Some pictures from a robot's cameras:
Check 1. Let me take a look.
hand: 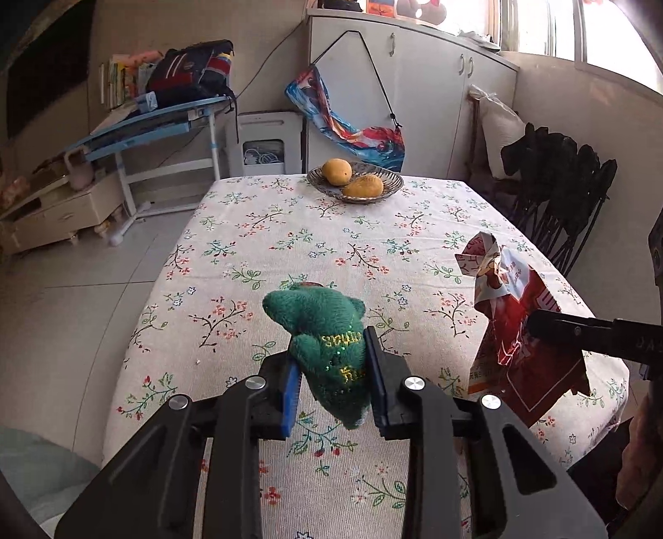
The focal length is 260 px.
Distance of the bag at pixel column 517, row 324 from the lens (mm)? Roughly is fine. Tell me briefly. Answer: Approximately 119 millimeters.
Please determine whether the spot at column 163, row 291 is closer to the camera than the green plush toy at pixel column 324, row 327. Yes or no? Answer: no
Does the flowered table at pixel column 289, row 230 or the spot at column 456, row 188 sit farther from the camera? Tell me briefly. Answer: the spot at column 456, row 188
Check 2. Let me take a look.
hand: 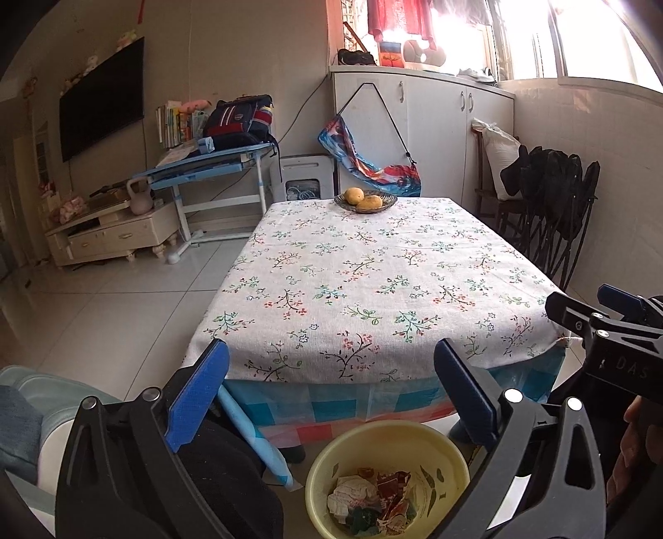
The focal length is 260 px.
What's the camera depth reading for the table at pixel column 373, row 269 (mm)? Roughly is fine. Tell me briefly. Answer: 359 millimeters, roughly.
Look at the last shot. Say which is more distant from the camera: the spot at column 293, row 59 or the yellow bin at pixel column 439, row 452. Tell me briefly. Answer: the spot at column 293, row 59
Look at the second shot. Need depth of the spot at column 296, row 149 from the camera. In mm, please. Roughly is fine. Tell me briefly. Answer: 1490 millimeters.
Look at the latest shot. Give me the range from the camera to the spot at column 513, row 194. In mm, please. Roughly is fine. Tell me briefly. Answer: Depth: 1061 millimeters.
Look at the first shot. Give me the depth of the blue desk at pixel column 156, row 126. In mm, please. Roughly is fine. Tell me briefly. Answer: Approximately 731 millimeters.
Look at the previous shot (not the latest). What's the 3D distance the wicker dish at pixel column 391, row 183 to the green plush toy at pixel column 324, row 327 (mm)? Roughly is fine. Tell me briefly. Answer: Somewhere around 357 millimeters.
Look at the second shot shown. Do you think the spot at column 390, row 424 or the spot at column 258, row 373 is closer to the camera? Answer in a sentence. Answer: The nearer one is the spot at column 258, row 373.
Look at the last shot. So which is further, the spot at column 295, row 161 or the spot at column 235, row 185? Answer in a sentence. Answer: The spot at column 235, row 185 is more distant.
